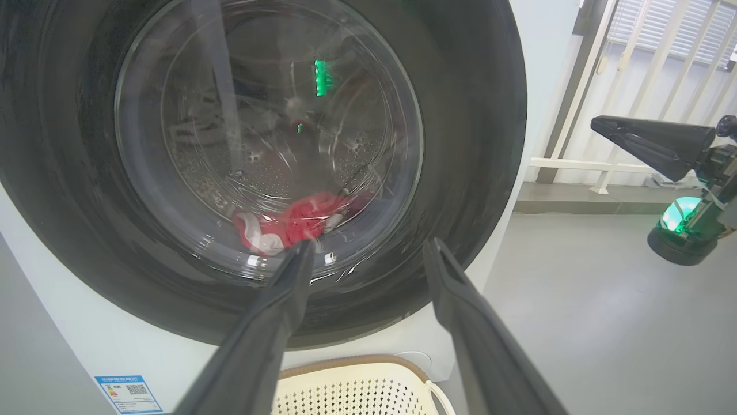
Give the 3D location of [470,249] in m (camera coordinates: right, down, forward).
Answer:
(0.117, 0.056, 0.321)

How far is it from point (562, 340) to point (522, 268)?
0.279m

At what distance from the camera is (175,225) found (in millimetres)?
311

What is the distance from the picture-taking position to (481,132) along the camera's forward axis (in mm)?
270

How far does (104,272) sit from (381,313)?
303mm

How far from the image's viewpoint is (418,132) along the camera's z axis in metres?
0.288

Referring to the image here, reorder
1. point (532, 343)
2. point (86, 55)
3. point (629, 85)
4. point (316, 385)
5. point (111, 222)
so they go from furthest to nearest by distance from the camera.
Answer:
1. point (629, 85)
2. point (532, 343)
3. point (316, 385)
4. point (111, 222)
5. point (86, 55)

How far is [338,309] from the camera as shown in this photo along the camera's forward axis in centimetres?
34.6

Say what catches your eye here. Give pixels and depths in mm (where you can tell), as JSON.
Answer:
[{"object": "drum", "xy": [259, 173]}, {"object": "washing machine door", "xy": [472, 144], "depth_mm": 276}, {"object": "clothes", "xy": [293, 221], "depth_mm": 399}]

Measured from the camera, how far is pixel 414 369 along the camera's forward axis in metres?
0.424

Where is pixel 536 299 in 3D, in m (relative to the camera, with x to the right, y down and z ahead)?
(0.478, 0.282, 0.789)

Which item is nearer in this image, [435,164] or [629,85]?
[435,164]

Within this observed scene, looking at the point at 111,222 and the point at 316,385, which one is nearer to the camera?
the point at 111,222

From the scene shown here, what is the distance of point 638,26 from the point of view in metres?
1.063

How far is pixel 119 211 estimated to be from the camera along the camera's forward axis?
270 millimetres

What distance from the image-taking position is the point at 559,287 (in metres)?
0.841

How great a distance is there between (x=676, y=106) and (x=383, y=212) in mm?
1718

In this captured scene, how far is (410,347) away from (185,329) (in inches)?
12.90
